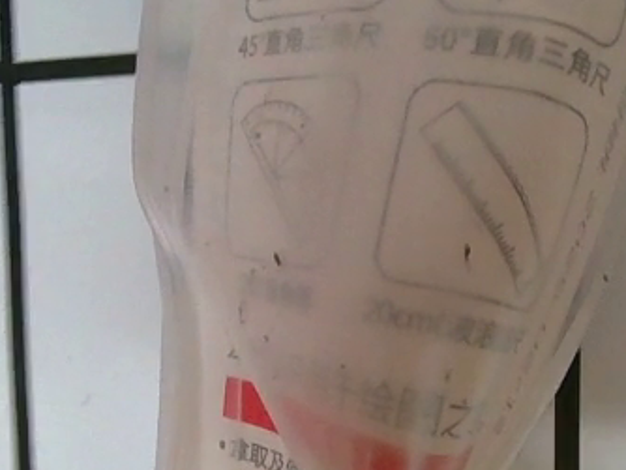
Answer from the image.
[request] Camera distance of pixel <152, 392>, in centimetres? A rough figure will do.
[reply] Close to 13 centimetres.
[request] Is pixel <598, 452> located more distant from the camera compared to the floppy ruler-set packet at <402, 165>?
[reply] Yes.
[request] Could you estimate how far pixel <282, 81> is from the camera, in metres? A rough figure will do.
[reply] The camera is 0.10 metres from pixel <282, 81>.
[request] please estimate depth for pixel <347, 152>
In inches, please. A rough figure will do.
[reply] Approximately 4 inches.
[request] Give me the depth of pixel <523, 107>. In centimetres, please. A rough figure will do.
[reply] About 9 centimetres from the camera.
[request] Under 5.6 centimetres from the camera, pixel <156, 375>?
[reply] No.
